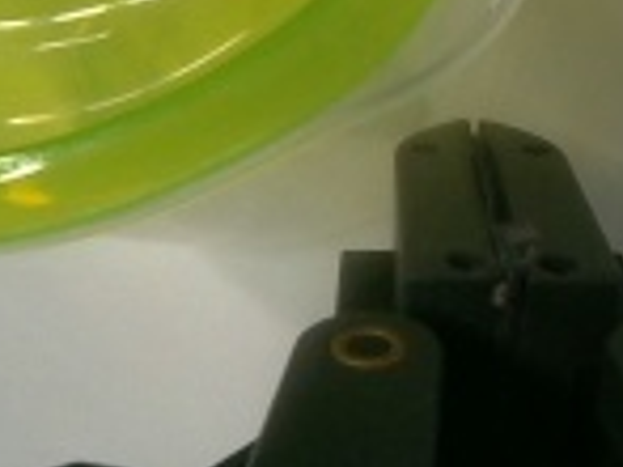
distance camera to point (379,6) - 113 mm.
distance from camera to point (277,78) - 117 mm.
range to point (52,78) - 141 mm.
point (459,57) observed depth - 112 mm.
point (239,53) depth - 124 mm.
